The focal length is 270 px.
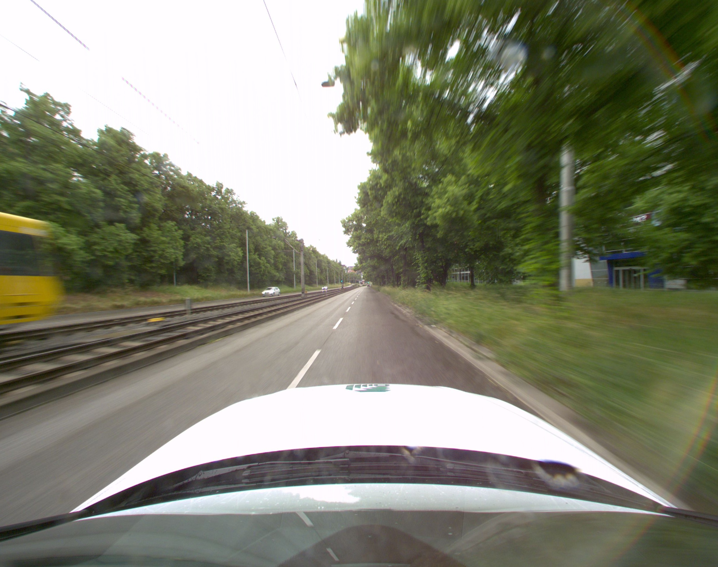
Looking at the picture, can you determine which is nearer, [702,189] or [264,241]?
[702,189]

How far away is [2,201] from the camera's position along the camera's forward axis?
16.9m

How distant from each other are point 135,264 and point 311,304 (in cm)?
1756

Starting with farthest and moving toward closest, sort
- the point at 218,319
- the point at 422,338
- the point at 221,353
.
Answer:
the point at 218,319, the point at 422,338, the point at 221,353

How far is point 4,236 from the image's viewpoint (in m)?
7.90

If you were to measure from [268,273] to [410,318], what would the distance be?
47.0 metres

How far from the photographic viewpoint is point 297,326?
10.00 m

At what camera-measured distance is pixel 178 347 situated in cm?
609

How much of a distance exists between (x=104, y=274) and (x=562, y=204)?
32323 millimetres

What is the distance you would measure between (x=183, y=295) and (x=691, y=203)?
4038cm

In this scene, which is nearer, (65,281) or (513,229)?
(65,281)

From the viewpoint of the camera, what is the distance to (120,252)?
2249 cm

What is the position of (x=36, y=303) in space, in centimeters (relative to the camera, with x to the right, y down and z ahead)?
(-948, 61, 777)

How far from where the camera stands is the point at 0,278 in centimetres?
706

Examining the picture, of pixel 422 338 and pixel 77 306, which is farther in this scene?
pixel 77 306

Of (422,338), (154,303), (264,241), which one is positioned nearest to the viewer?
(422,338)

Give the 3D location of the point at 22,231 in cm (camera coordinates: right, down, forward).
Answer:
(-962, -141, 756)

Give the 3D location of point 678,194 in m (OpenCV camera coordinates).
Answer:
(16.61, -4.57, 14.20)

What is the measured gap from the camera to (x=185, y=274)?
1859 inches

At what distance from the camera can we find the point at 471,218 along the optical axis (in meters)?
12.2

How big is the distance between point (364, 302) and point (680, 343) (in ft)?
65.4

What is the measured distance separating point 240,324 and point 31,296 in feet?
18.2

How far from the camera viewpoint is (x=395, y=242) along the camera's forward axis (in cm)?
2458
